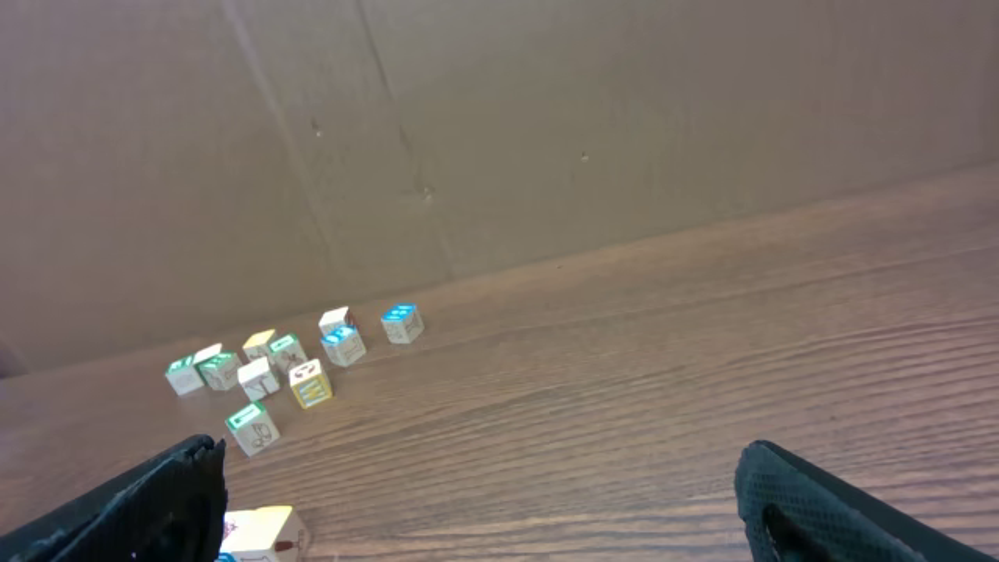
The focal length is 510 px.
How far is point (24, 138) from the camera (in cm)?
64.5
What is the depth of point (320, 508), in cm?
35.9
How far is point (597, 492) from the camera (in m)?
0.307
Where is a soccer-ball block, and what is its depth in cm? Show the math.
Position in the image: (252, 426)
Endpoints: (241, 409), (263, 447)
Span in pixels = √((263 - 241)² + (447 - 409)²) = 44 px
Physical span ≈ 3.8 cm
Distance from the camera = focal length · physical span / span in pixels = 510 · 3.8 / 44 = 44.0 cm
